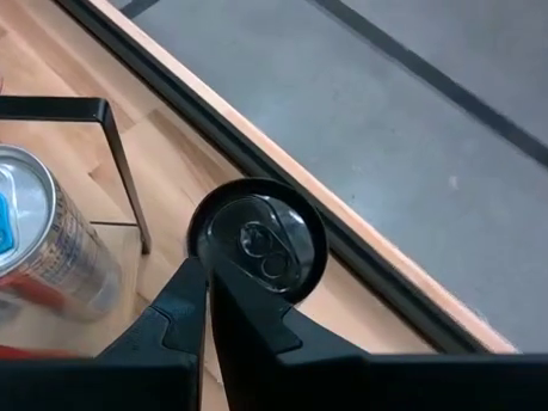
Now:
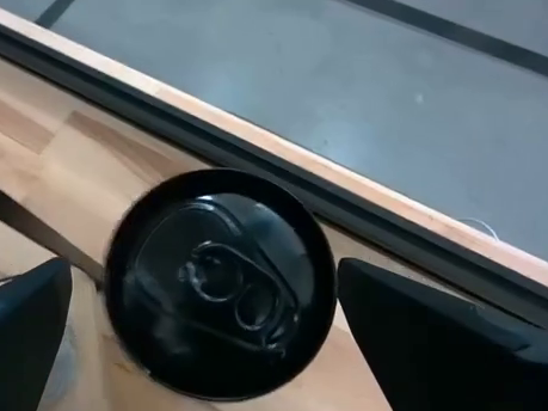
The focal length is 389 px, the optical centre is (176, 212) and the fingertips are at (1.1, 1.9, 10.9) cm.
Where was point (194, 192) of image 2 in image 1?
[253, 191]
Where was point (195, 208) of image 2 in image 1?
[253, 200]
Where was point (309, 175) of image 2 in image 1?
[332, 214]
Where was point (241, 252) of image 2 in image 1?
[275, 233]
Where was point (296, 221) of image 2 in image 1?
[312, 226]
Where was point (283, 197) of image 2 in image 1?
[309, 210]
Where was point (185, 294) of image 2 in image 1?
[235, 247]
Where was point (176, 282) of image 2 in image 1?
[230, 239]
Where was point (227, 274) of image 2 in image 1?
[263, 243]
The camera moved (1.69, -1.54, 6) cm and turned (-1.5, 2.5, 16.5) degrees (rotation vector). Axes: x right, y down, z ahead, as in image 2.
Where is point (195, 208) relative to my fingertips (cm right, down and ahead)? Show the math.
Same point in image 1: (253, 200)
Lens distortion: small
Without the rotation = (253, 200) rotated by (1.5, -2.5, -16.5) degrees = (228, 171)
Parallax in y = 171 - 208 = -37 px
Pixels from centre = 171 - 212 = -41 px
Depth = (focal length × move down - pixels from centre × move ahead) / parallax = (389 × (-1.54) - (-41) × 6) / (-37) = (-599.06 - (-246)) / (-37) = -353.06 / (-37) = 9.5 cm
Right of the camera = (x - centre x) × depth / focal length = (195 - 176) × 9.5 / 389 = 0.5 cm
Down from the camera = (y - centre y) × depth / focal length = (208 - 212) × 9.5 / 389 = -0.1 cm
From the fingertips = (right, down, depth) - fingertips = (0.5, -0.1, 9.5) - (1.1, 1.9, 10.9) = (-0.6, -2.0, -1.4) cm
Between the fingers? no
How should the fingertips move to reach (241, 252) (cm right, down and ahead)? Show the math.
Same point in image 1: (275, 233)
Lens distortion: small
Without the rotation = (275, 233) rotated by (1.5, -2.5, -16.5) degrees = (258, 197)
Parallax in y = 197 - 252 = -55 px
Pixels from centre = 197 - 212 = -15 px
Depth = (focal length × move down - pixels from centre × move ahead) / parallax = (389 × (-1.54) - (-15) × 6) / (-55) = (-599.06 - (-90)) / (-55) = -509.06 / (-55) = 9.3 cm
Right of the camera = (x - centre x) × depth / focal length = (241 - 176) × 9.3 / 389 = 1.6 cm
Down from the camera = (y - centre y) × depth / focal length = (252 - 212) × 9.3 / 389 = 1.0 cm
From the fingertips = (right, down, depth) - fingertips = (1.6, 1.0, 9.3) - (1.1, 1.9, 10.9) = (0.5, -0.9, -1.6) cm
Between the fingers? maybe
